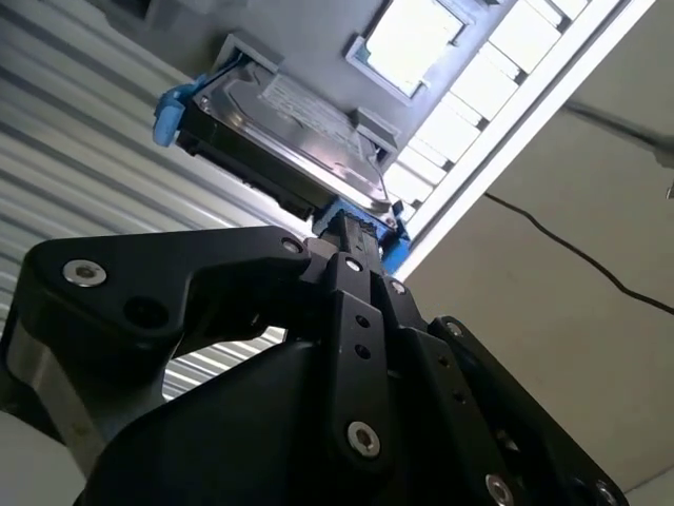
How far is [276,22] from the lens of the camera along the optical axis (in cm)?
26.9

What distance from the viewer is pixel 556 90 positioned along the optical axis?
0.298 metres

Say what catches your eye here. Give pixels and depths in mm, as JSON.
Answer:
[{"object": "disk", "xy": [295, 127], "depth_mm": 186}]

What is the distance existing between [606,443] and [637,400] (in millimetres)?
309

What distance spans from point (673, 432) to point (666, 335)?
65.2 cm

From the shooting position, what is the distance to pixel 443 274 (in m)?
1.332

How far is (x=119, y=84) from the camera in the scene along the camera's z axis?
0.963ft

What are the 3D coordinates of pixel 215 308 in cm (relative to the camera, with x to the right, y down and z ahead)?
(-2.8, 1.4, 9.8)

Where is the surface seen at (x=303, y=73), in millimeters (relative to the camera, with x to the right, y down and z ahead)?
(-21, -121, 285)

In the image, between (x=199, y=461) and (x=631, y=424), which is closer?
(x=199, y=461)

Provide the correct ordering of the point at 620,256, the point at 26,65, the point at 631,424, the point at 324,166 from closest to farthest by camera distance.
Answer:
1. the point at 324,166
2. the point at 26,65
3. the point at 620,256
4. the point at 631,424

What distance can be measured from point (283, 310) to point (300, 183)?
0.072 m

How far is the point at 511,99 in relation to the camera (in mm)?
303

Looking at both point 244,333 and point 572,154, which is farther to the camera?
point 572,154

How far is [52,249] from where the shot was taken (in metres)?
0.073

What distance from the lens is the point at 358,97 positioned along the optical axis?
293 millimetres

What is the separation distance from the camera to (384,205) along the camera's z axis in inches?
7.19

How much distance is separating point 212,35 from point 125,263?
9.70 inches
